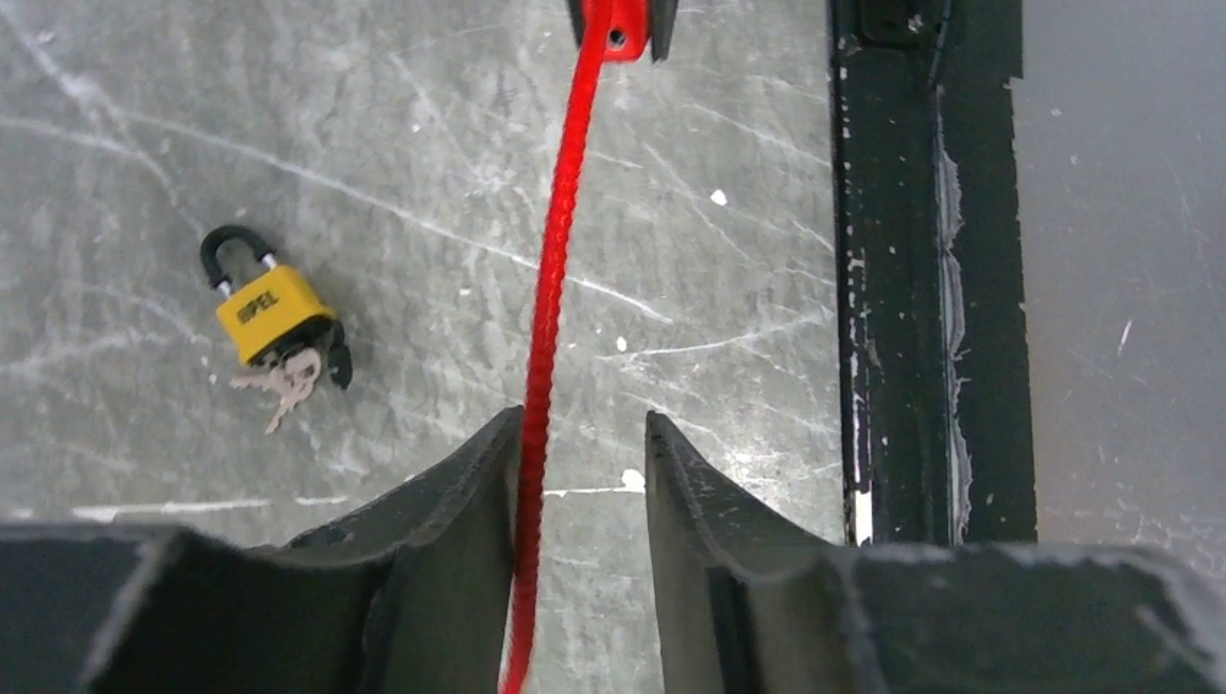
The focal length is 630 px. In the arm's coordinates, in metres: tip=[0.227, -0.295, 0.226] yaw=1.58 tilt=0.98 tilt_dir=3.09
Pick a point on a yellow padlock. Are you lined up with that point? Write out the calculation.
Yellow padlock: pixel (273, 317)
Going straight down, the gripper lands at: (569, 412)
Gap right in the image: about -0.154 m
Gap up in the image: about 0.046 m
Image right, in the arm's axes = (cos(yaw), sin(yaw)) = (cos(1.58), sin(1.58)) = (-0.009, 1.000)
Image up, in the arm's axes = (-sin(yaw), cos(yaw)) = (-1.000, -0.009)
Move = gap right * image right + gap up * image up = -0.154 * (-0.009, 1.000) + 0.046 * (-1.000, -0.009) = (-0.045, -0.154) m
New position = tip + move = (0.227, -0.295) + (-0.045, -0.154) = (0.182, -0.449) m
Length of the move = sqrt((-0.045)^2 + (-0.154)^2) = 0.160 m
Lined up (within 0.02 m)? 0.160 >= 0.02, so no
